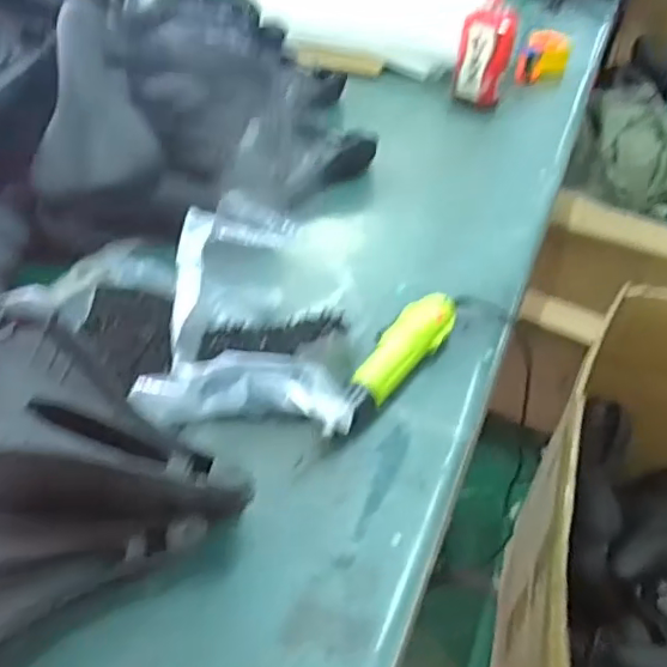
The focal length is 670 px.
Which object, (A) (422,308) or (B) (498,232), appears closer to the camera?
(A) (422,308)

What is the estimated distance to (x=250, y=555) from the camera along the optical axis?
0.584m

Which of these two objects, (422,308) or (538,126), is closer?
(422,308)

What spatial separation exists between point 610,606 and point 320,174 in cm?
74.6

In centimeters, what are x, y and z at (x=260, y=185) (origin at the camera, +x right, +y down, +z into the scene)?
(-10.8, -21.9, 98.2)

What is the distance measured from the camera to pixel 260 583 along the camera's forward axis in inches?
22.35

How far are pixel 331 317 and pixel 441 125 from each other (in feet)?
2.167

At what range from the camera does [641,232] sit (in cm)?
169.9

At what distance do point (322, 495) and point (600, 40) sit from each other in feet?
4.881

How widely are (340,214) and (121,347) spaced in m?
0.451

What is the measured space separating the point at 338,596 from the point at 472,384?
0.312 m

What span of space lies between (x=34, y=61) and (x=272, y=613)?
752mm

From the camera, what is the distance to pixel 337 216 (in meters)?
1.043

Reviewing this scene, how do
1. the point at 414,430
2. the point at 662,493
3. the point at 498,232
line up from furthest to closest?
the point at 662,493, the point at 498,232, the point at 414,430

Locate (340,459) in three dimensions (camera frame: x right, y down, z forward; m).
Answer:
(0.007, 0.122, 0.656)

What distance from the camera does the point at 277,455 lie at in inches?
26.00

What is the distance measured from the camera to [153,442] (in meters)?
0.550

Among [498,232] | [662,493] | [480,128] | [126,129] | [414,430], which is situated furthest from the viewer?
[480,128]

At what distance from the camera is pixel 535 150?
1.191 meters

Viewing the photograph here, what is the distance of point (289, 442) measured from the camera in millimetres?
672

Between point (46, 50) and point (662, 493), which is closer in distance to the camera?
point (46, 50)

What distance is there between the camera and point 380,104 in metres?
1.329

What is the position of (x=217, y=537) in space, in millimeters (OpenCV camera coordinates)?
(-101, 176, 593)
